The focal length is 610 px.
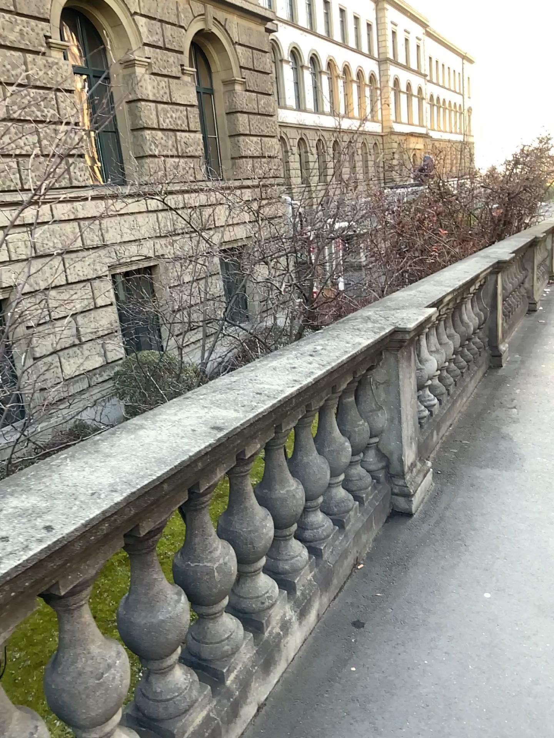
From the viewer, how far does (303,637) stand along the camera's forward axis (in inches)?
91.7

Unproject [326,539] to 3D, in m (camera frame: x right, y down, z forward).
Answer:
(0.21, 0.76, 2.59)

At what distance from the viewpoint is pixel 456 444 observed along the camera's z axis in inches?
164

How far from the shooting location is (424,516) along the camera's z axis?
3219 millimetres

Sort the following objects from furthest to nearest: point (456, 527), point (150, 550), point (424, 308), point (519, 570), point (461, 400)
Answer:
point (461, 400) → point (424, 308) → point (456, 527) → point (519, 570) → point (150, 550)

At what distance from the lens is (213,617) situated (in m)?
1.95

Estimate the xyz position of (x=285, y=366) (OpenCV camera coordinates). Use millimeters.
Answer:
(37, 19, 2256)

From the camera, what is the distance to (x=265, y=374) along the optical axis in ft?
7.06

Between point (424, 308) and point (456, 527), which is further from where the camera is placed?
point (424, 308)

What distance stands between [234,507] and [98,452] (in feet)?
2.26

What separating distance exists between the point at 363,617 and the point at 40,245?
185 cm

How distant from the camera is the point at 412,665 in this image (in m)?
2.18

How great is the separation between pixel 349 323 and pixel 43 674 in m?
2.01

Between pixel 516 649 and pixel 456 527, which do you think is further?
pixel 456 527

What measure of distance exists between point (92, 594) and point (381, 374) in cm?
177

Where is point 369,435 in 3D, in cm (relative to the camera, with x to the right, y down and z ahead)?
(48, 38, 315)

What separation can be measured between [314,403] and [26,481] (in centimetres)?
134

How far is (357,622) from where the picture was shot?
2422mm

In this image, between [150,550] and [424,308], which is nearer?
[150,550]

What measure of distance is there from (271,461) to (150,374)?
84cm

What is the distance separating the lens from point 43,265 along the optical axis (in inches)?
78.5

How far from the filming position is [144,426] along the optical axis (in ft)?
5.45

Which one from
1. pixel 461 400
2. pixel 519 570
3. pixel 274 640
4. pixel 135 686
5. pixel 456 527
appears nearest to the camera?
pixel 135 686
